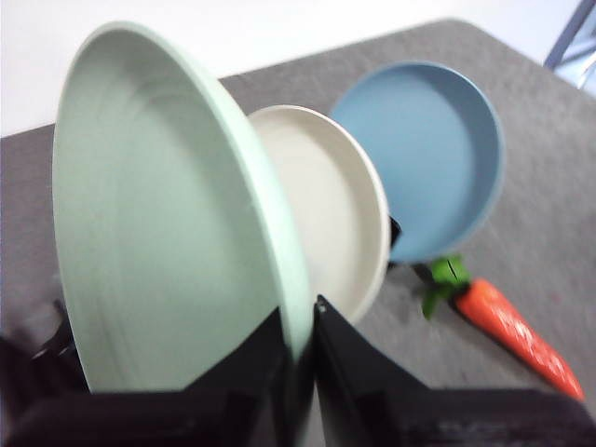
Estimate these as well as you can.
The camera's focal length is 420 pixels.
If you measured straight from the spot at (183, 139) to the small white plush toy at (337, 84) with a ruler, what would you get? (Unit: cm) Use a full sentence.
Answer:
The camera can't see the small white plush toy from here.
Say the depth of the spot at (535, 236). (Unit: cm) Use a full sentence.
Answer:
Relative to the camera, the spot at (535, 236) sits at a depth of 53.6 cm.
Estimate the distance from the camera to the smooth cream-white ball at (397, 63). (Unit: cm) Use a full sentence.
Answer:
I can't tell, because I don't see any smooth cream-white ball.
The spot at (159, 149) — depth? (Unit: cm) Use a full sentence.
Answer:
Relative to the camera, the spot at (159, 149) sits at a depth of 17.7 cm.
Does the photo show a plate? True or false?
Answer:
true
